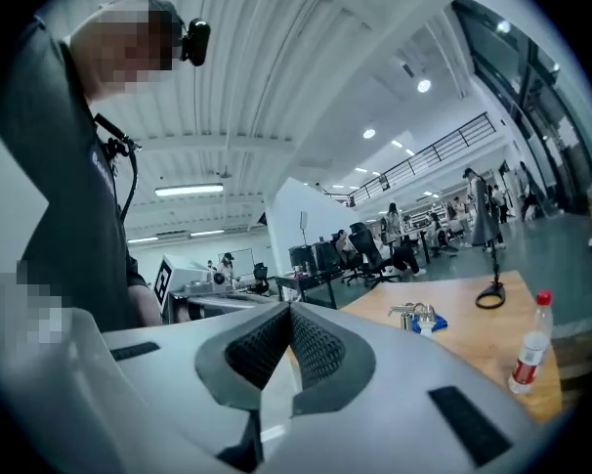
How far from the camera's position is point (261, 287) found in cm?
394.9

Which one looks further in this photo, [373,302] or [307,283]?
[307,283]

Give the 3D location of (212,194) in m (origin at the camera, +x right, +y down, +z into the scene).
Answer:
(-1.956, -0.985, 3.111)

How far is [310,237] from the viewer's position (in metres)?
3.649

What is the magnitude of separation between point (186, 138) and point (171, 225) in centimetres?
354.8

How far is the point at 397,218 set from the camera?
2994 mm

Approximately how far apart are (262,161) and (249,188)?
0.955 m

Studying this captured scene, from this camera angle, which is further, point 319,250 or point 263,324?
point 319,250

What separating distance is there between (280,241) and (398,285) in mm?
2684

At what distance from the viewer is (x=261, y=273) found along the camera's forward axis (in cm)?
406.1

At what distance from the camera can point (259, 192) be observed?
3513 mm

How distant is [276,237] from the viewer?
3374 mm

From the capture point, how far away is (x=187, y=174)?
6.913ft

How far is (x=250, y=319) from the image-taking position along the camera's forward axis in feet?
0.267

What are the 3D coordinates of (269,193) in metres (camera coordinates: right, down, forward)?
(-0.626, -1.005, 3.331)

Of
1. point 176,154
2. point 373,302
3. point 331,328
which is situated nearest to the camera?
point 331,328

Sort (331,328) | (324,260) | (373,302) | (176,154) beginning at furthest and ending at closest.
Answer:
(324,260) > (176,154) > (373,302) > (331,328)

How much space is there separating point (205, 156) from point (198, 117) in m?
0.736

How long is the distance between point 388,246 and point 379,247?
6.01 inches

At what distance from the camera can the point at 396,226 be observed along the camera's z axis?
2.966 meters

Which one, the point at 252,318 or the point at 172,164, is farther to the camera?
the point at 172,164

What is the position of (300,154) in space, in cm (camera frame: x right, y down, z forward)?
(7.2, -129.7, 214.8)

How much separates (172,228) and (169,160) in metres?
2.983
